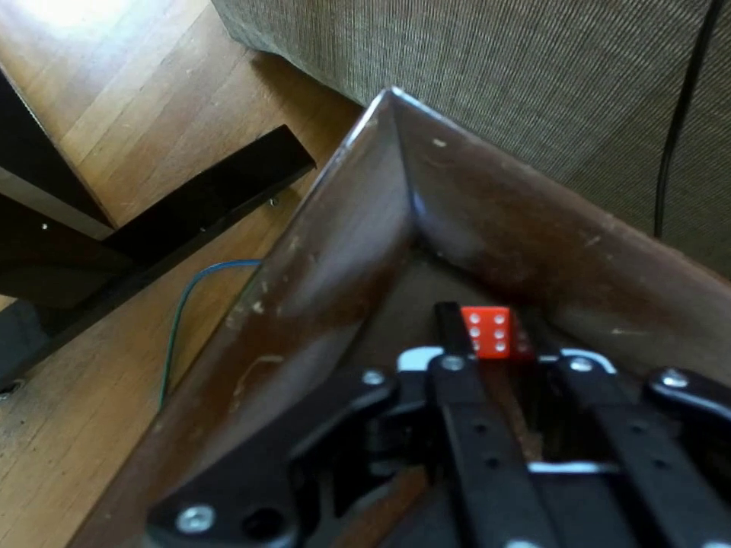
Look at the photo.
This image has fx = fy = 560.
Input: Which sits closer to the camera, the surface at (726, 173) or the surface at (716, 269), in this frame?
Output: the surface at (726, 173)
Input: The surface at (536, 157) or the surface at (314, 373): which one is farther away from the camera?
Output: the surface at (536, 157)
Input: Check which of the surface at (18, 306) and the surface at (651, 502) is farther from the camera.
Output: the surface at (18, 306)
